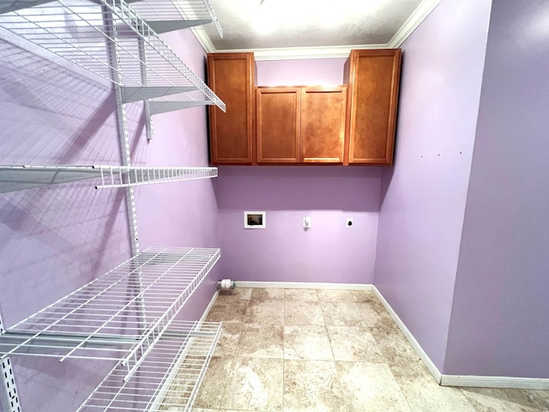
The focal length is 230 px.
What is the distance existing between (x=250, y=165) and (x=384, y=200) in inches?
55.4

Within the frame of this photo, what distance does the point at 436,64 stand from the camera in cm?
152

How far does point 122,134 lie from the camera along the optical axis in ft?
3.22

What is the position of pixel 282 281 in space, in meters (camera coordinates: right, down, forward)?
(0.09, 0.88, 2.63)

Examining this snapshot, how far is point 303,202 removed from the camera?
2.49m

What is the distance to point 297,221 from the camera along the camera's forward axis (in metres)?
2.53

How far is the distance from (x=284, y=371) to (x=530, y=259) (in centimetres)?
163

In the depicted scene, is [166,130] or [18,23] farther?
[166,130]

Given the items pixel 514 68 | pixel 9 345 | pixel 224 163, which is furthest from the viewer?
pixel 224 163

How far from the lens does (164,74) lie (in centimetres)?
141

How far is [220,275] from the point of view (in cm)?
260

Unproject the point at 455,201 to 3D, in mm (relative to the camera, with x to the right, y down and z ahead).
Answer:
(1068, -28, 1344)

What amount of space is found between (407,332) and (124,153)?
7.52ft

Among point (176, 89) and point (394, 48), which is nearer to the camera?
point (176, 89)

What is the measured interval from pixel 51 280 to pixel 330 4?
211 centimetres

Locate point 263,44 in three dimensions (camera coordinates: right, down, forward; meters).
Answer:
(-0.10, -1.48, 2.09)

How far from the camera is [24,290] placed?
24.3 inches

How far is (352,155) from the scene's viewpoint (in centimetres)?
213

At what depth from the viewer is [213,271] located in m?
2.35

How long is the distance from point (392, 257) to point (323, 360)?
1114mm

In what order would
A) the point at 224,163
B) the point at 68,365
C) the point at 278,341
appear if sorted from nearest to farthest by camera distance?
the point at 68,365
the point at 278,341
the point at 224,163

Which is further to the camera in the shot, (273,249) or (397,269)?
(273,249)

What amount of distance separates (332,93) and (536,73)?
1.25 meters
